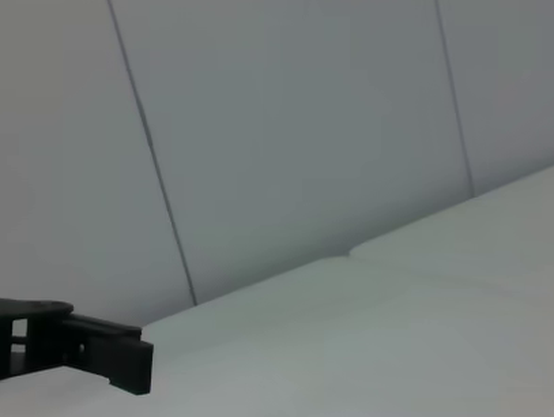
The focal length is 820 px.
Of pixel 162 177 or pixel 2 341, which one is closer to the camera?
pixel 2 341

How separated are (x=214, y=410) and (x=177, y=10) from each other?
0.449 m

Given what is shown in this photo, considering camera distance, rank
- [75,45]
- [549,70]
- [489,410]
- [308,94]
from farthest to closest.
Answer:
[549,70] → [308,94] → [75,45] → [489,410]

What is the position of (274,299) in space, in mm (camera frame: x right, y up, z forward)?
(-3, -94, 854)

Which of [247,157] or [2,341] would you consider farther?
[247,157]

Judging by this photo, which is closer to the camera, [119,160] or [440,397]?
[440,397]

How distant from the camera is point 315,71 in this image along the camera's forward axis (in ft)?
3.156

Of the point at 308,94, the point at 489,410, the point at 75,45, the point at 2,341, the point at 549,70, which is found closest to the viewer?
the point at 2,341

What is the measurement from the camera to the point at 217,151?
923mm

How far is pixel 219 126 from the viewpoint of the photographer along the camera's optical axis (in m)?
0.920

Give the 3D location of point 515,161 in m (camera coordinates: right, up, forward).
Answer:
(0.311, 0.061, 1.101)

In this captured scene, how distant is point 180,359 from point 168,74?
12.36 inches

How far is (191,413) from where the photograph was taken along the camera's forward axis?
24.72 inches

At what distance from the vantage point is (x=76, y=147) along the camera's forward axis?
2.798ft

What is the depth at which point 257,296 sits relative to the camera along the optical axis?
2.881 feet

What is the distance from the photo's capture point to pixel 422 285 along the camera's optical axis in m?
0.785

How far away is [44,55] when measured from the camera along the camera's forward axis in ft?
2.705

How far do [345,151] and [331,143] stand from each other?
0.83 inches

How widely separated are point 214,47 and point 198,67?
0.029 m

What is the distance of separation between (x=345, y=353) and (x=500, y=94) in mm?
533

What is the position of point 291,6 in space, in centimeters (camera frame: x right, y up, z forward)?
(1.6, 22.7, 93.7)

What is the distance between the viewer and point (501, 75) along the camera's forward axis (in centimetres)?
107.1

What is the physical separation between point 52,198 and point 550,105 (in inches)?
25.83
